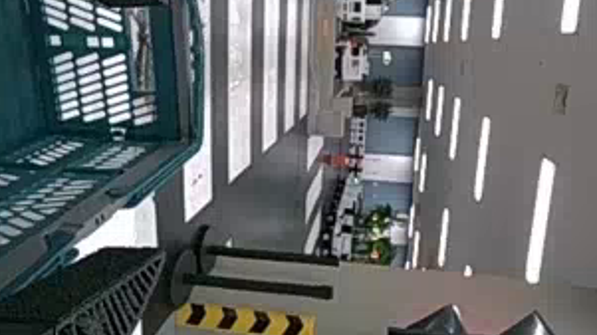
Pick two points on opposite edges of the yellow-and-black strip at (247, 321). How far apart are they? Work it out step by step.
Physical span ≈ 79.9 cm
Opposite edges: (177, 313), (315, 330)
Apparent span = √((315 - 177)² + (330 - 313)²) = 139 px
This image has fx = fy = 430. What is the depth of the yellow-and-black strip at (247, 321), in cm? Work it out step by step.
Distance from the camera = focal length × physical span / apparent span = 430 × 79.9 / 139 = 247.2 cm
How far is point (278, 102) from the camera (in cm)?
463.9
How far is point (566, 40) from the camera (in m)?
3.782
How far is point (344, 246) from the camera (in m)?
9.464
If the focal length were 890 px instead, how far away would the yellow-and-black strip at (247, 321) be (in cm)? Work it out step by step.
Distance from the camera = focal length × physical span / apparent span = 890 × 79.9 / 139 = 511.6 cm
